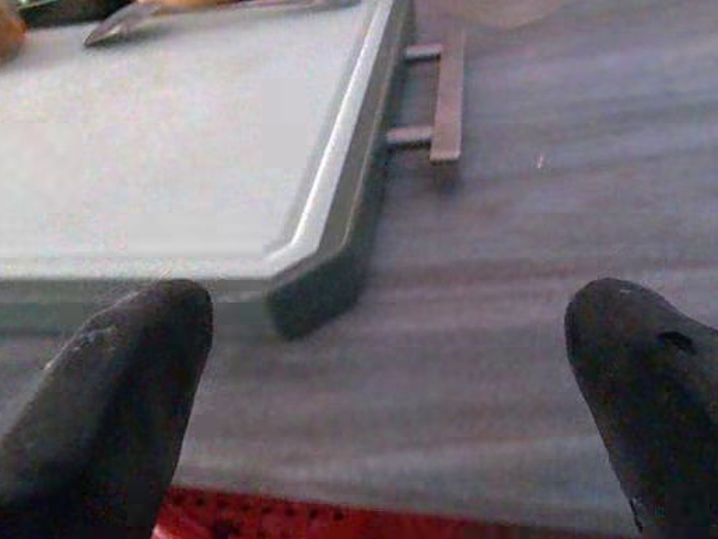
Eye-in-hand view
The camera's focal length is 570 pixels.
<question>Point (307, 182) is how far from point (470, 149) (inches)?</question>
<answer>3.0 in</answer>
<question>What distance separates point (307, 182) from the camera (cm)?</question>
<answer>20.4 cm</answer>
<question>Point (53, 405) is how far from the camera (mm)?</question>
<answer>62 mm</answer>
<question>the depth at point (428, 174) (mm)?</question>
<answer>228 mm</answer>
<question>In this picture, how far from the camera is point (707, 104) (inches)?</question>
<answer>9.1 in</answer>
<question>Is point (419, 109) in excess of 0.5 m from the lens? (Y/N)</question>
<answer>N</answer>
